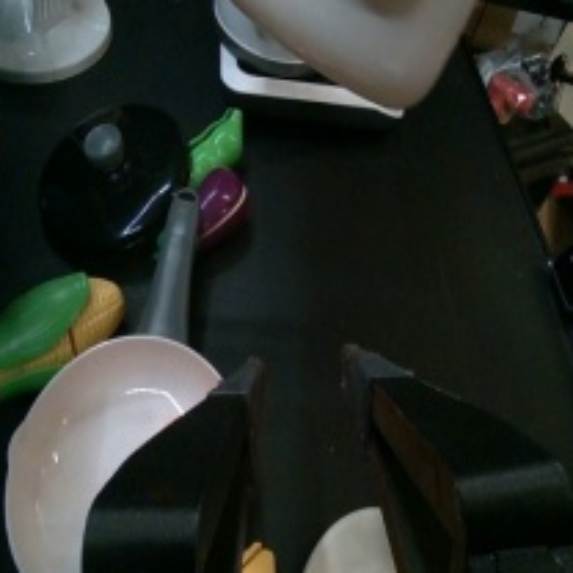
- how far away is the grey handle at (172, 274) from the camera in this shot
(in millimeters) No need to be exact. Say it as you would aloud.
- two hundred eighty-one millimetres
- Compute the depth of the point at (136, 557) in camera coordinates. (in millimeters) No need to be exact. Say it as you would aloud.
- sixty-eight millimetres
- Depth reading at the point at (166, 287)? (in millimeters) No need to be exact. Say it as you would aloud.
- two hundred seventy-seven millimetres
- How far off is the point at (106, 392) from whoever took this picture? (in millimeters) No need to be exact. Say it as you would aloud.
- two hundred fifty-three millimetres
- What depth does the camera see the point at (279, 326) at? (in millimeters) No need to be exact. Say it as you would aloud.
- three hundred twenty-three millimetres
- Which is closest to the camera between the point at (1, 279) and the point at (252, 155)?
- the point at (1, 279)
